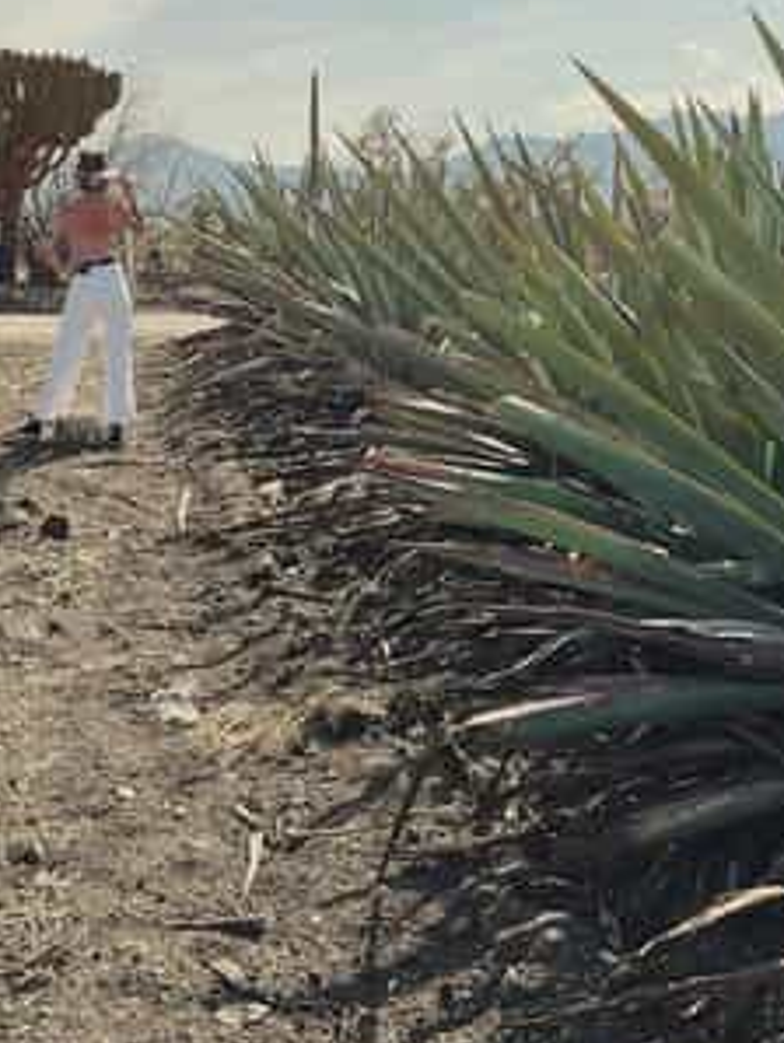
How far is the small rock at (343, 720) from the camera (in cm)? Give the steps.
Edge pixels: (304, 720), (383, 720)
True span: about 14.6 cm
Span in the image = 383 - 304 = 79 px
Focal length: about 1470 px
Distance from the camera = focal length * true span / span in the image = 1470 * 14.6 / 79 = 271.7 cm
